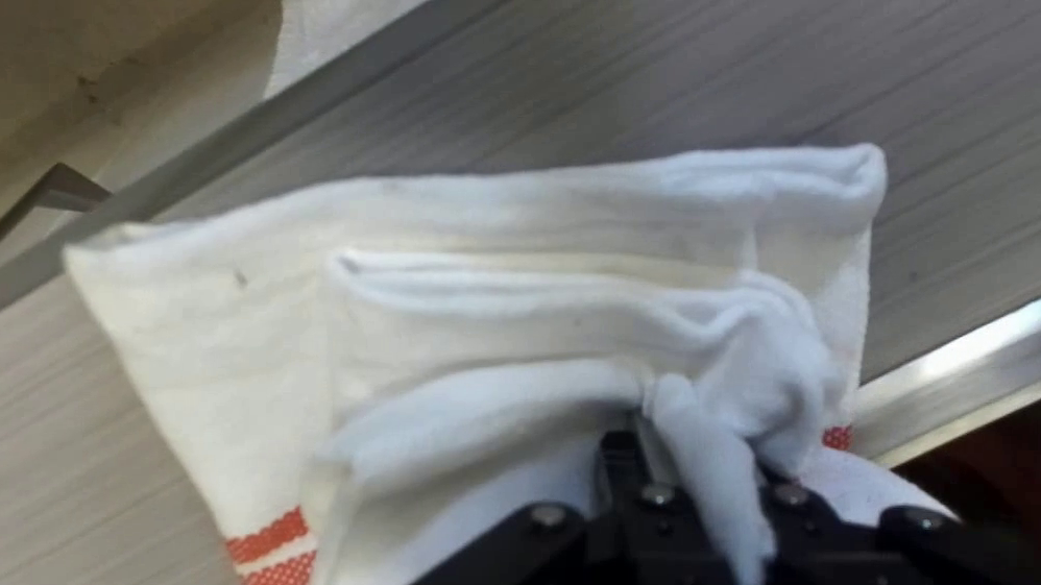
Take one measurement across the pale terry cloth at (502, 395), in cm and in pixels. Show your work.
Physical size ≈ 14.2 cm
Edges: (170, 445), (861, 342)
Size in the image = √((861 − 170)² + (445 − 342)²) = 699 px
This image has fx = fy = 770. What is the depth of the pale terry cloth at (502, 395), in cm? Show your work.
Depth = focal length × physical size / size in the image = 770 × 14.2 / 699 = 15.6 cm
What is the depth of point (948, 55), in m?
0.139
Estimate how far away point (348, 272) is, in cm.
14.1
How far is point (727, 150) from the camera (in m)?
0.142
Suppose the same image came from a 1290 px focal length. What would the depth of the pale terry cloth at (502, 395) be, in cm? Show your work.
Depth = focal length × physical size / size in the image = 1290 × 14.2 / 699 = 26.2 cm
